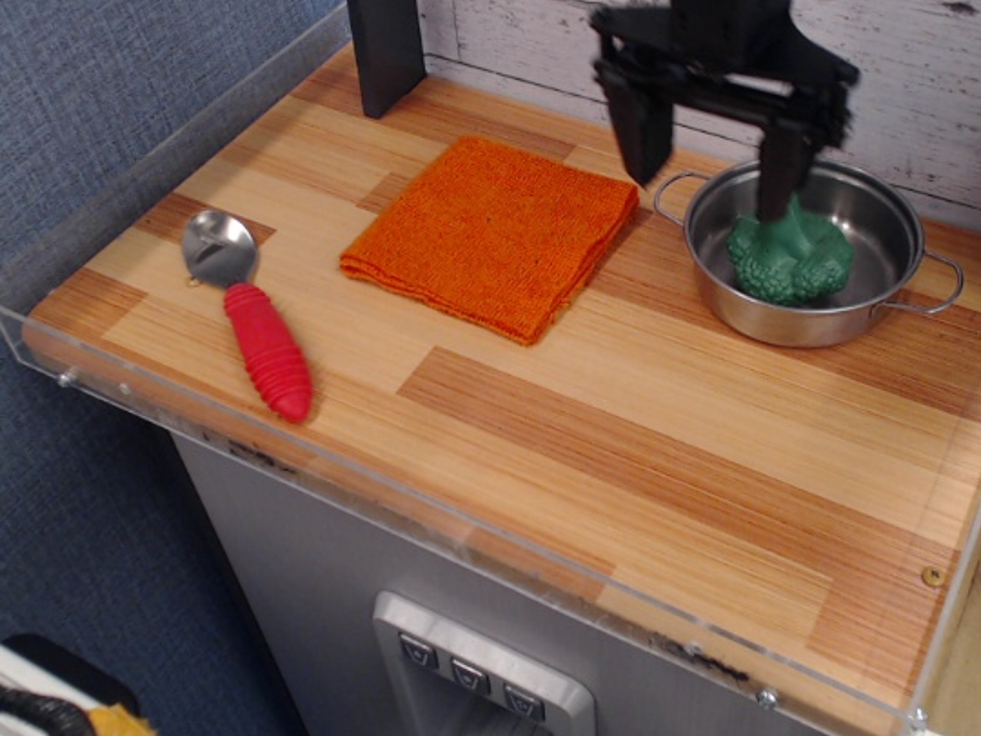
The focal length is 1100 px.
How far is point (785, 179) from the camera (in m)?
0.402
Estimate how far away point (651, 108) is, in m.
0.426
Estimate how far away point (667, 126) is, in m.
0.447
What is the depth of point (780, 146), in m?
0.393
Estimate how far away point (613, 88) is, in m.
0.415
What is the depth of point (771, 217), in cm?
42.1
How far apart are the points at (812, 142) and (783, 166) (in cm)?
1.3
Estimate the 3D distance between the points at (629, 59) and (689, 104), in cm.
2.8
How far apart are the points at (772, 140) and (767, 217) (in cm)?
3.9
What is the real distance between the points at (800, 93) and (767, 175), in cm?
3.3
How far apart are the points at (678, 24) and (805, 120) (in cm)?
5.5
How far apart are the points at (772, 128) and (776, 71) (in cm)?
2.0
